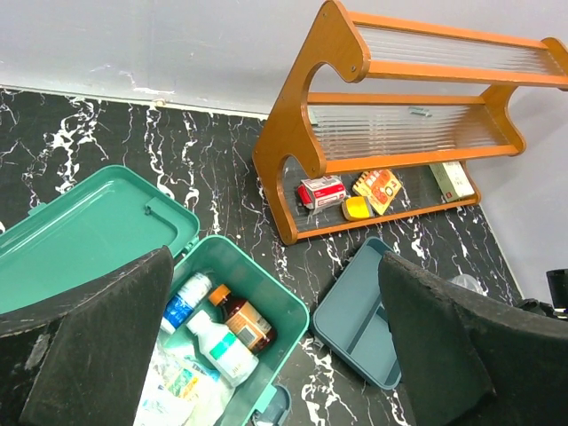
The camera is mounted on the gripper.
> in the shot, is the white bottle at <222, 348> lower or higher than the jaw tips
The white bottle at <222, 348> is lower in the shot.
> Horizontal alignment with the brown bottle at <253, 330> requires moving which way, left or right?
Hmm, left.
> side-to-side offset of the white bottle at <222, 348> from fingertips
Close to 6.6 cm to the left.
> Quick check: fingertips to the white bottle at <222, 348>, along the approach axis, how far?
Roughly 6.7 cm.
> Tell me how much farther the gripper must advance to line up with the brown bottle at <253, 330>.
9.3 cm or so.
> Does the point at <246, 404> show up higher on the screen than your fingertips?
No.
